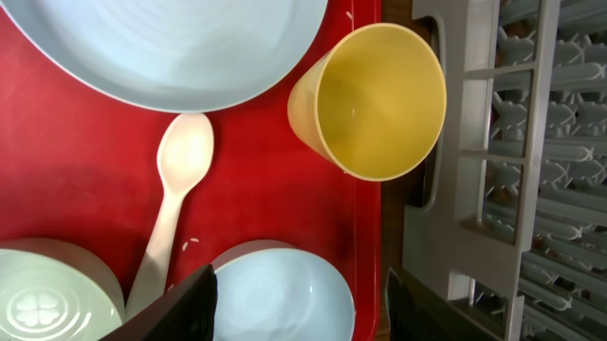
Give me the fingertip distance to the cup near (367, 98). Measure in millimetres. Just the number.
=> 154
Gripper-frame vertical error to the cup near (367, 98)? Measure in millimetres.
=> up by 23
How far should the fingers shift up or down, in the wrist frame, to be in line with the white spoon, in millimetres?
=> up by 2
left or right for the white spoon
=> left
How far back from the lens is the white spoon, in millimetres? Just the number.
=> 195
